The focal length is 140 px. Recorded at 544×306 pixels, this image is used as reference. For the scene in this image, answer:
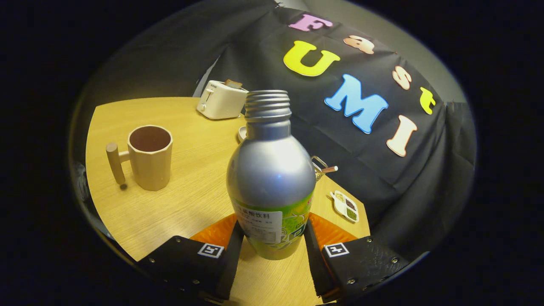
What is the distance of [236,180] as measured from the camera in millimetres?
78

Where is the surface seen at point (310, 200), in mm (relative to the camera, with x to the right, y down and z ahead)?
(24, 33, 91)

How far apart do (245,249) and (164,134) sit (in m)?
0.28

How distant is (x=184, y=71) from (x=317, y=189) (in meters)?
1.14

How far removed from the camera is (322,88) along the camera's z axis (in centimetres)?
63.9

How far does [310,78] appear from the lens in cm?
64.0

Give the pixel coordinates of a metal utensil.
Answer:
(321, 167)

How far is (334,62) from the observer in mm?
563

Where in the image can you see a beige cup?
(149, 157)

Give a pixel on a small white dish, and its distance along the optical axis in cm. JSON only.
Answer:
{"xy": [242, 133], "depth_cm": 51.8}

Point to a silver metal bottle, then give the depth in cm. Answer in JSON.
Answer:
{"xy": [272, 170], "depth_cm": 7.4}

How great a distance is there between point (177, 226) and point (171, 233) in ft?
0.07

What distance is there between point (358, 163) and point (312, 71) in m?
0.65

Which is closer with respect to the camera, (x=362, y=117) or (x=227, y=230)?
(x=227, y=230)

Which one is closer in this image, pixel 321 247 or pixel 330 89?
pixel 321 247

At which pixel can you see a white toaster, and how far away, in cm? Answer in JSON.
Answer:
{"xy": [221, 100], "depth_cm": 50.0}

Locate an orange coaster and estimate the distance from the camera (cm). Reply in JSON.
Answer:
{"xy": [214, 233], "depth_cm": 9.4}

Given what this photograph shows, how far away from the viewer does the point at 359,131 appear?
24.98 inches

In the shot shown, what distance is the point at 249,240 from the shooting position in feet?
0.37

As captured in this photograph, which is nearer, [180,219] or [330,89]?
[180,219]

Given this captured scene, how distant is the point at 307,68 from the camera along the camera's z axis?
0.62 meters

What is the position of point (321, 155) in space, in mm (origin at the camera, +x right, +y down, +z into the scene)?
(253, -18, 735)

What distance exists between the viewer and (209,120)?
0.52 m
